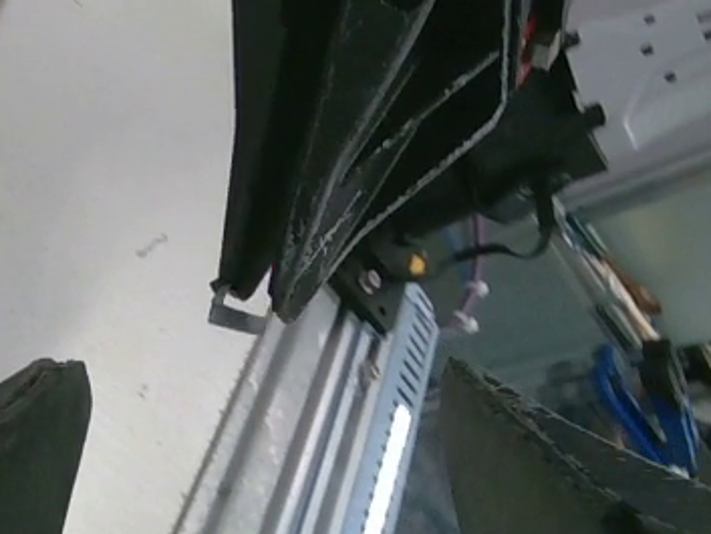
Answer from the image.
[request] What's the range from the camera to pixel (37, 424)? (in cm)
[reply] 11.0 cm
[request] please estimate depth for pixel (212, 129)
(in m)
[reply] 0.412 m
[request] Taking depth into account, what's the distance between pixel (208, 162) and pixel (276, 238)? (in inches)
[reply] 9.0 in
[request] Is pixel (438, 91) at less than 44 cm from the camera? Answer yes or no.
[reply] Yes
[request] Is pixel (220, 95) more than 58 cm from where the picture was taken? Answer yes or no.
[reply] No
